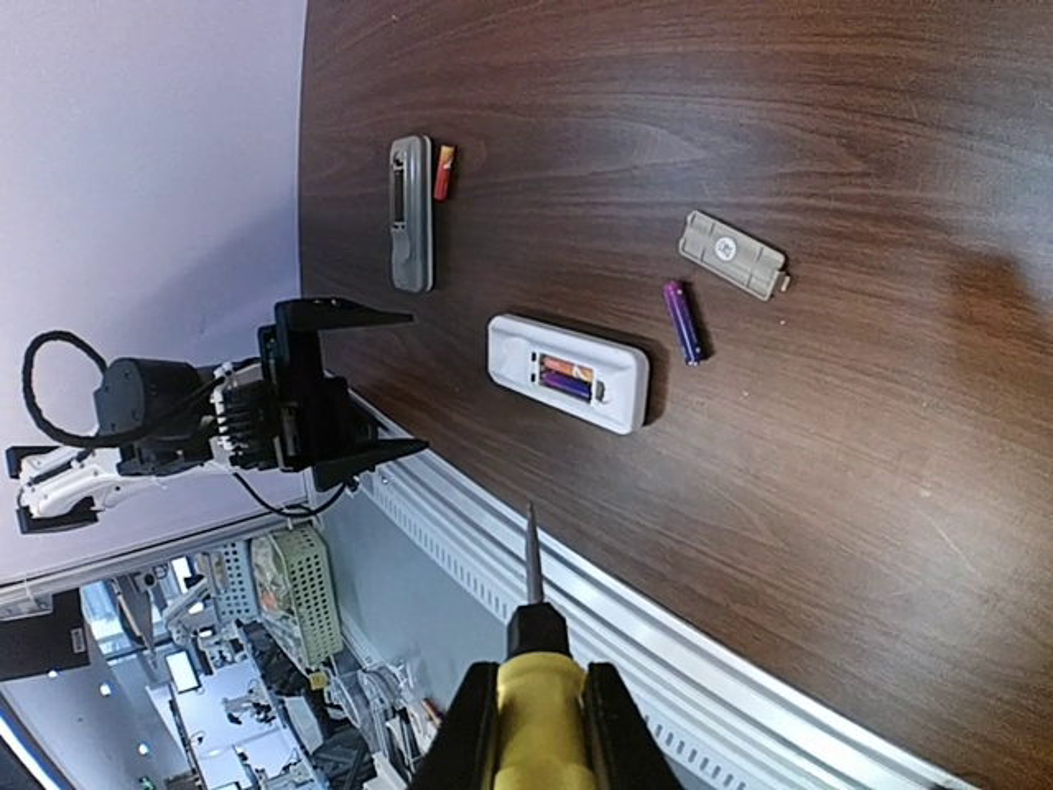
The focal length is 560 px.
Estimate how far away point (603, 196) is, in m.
0.308
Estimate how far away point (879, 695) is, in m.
0.226
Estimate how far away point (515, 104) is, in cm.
34.5
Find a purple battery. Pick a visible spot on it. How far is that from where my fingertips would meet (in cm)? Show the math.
Where the fingertips would meet: at (543, 690), depth: about 9.2 cm
Purple battery: at (678, 305), depth: about 27.7 cm
Forward = object depth - fingertip depth = 27.7 - 9.2 = 18.5 cm
Right of the fingertips: about 7.2 cm
Down from the fingertips: about -9.8 cm
Distance = sqrt(forward^2 + right^2 + down^2) = sqrt(18.5^2 + 7.2^2 + (-9.8)^2) = 22.1 cm
